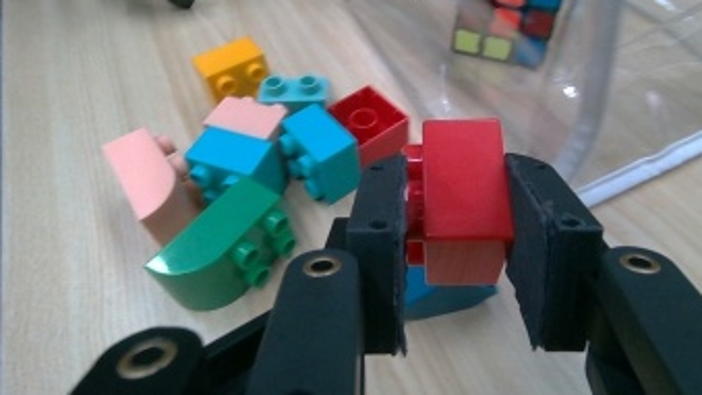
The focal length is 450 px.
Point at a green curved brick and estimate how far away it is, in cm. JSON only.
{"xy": [212, 263], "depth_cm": 15.5}
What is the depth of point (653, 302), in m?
0.060
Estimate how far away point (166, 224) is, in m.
0.175
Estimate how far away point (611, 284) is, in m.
0.066
